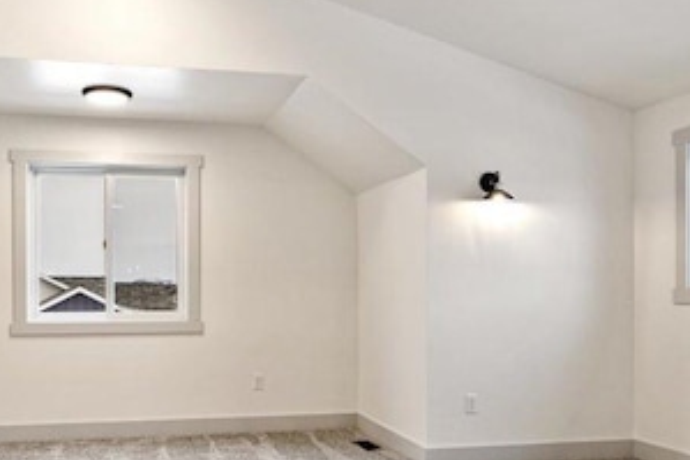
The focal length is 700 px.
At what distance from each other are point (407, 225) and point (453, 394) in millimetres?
1098

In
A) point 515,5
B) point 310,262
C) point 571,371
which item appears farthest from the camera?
point 310,262

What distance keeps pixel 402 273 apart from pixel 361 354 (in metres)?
0.99

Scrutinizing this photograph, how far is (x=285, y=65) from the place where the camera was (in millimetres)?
4108

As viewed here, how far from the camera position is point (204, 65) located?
398 cm

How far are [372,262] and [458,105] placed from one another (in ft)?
4.29

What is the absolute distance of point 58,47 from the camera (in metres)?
3.73

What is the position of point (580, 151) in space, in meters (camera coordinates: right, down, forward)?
(1.45, -0.46, 4.65)

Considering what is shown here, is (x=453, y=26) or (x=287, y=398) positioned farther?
(x=287, y=398)

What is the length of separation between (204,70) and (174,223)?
1.63 meters

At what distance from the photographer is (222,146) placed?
5.24 metres

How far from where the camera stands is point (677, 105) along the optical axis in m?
4.46

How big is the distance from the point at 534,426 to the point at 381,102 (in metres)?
2.19

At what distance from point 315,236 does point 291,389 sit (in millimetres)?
1181

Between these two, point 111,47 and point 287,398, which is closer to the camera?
point 111,47

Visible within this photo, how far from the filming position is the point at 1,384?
181 inches

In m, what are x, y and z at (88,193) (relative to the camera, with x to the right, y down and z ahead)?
(-1.95, -0.27, 5.16)

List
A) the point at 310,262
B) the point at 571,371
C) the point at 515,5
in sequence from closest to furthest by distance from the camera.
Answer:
the point at 515,5
the point at 571,371
the point at 310,262

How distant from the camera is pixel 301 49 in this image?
4.14 meters

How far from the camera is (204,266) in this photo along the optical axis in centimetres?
513

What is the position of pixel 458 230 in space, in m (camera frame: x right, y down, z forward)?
(0.67, 0.02, 4.35)

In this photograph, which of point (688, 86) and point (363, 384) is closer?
point (688, 86)

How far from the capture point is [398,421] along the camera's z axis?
4.59m
